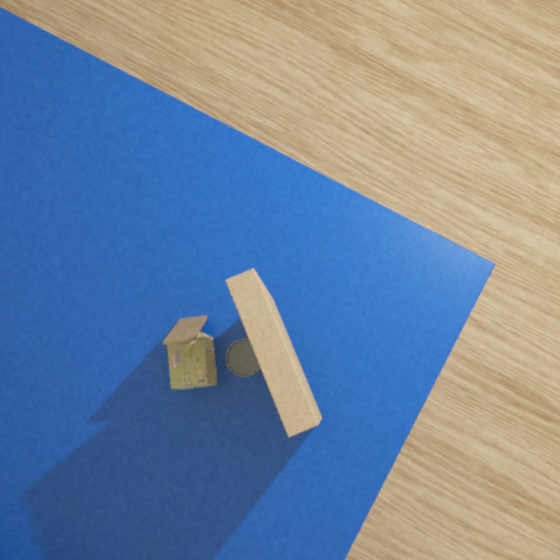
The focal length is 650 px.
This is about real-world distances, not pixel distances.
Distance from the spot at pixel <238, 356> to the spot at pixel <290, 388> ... 27.8 cm
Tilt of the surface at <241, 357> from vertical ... 90 deg
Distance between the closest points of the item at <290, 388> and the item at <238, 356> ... 0.8 cm
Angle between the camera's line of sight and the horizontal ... 79 deg
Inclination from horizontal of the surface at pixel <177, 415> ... 0 deg
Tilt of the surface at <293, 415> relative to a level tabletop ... 0 deg
